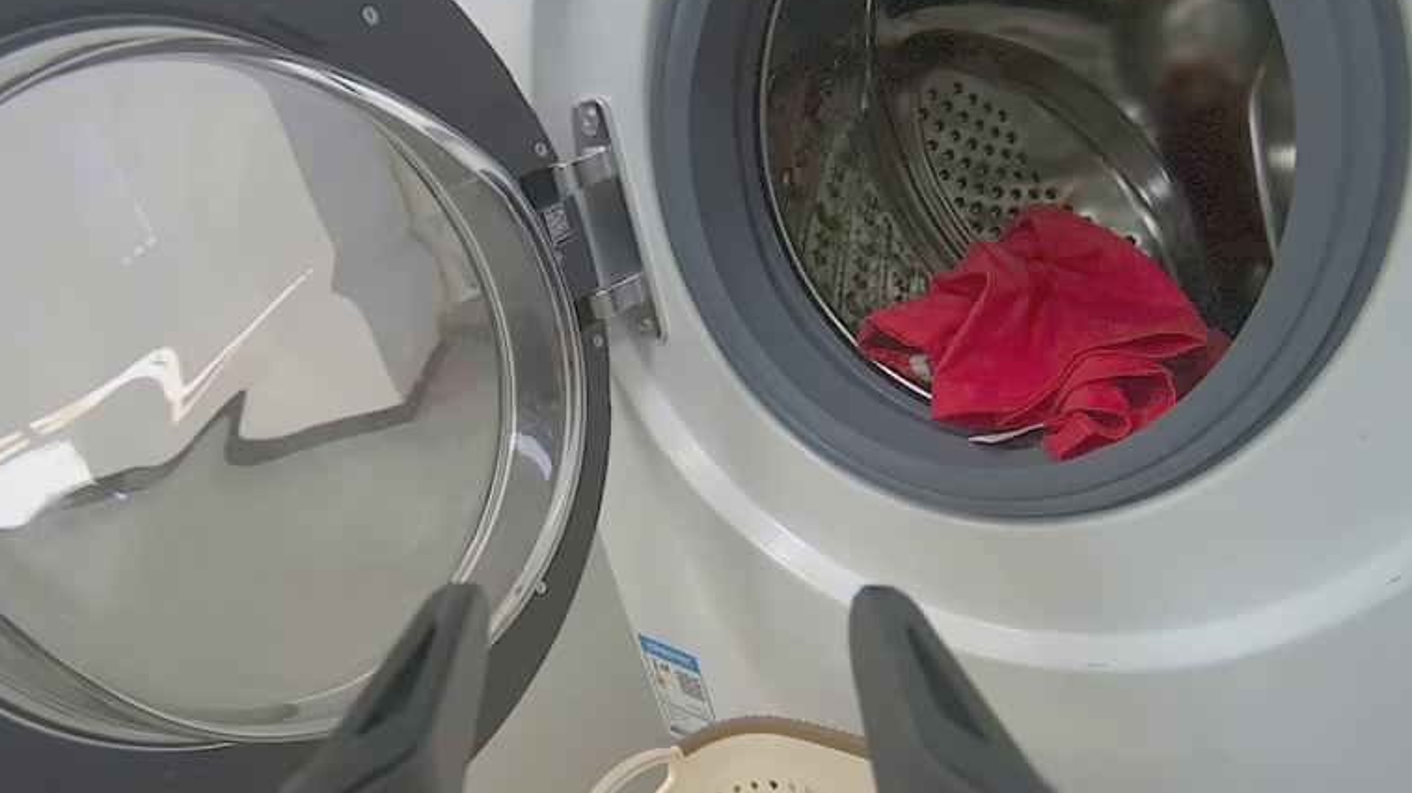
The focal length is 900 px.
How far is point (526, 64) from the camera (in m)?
0.457
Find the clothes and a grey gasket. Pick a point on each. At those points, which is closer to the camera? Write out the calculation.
Clothes: pixel (1049, 326), depth ≈ 45.2 cm
Grey gasket: pixel (1351, 280), depth ≈ 28.1 cm
Comparison: 28.1 < 45.2
Closer: grey gasket
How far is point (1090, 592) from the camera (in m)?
0.411
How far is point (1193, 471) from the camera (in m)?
0.354
